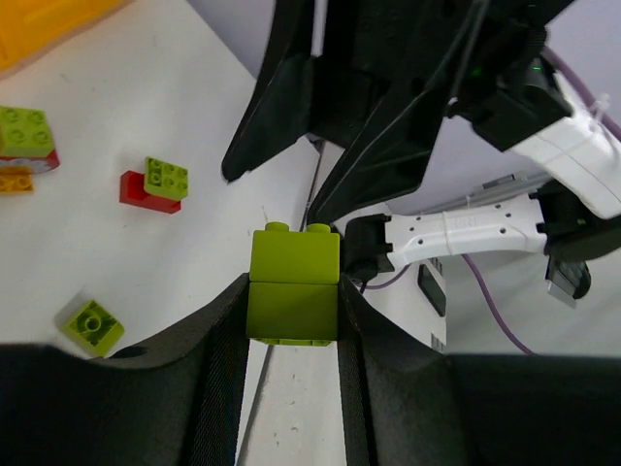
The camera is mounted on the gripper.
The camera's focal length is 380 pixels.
### Does a tool sliding straight from the lime green brick @ column 24, row 130 to the small red plastic brick @ column 134, row 194 move toward the image's right edge?
yes

### Stitching this image onto the right end of a panorama, would the small red plastic brick @ column 134, row 194 sit nearer the stitch line than the far edge?
yes

### Does a band rising from the image's bottom edge touch the small red plastic brick @ column 134, row 194 before it touches the lego @ column 91, row 327?
no

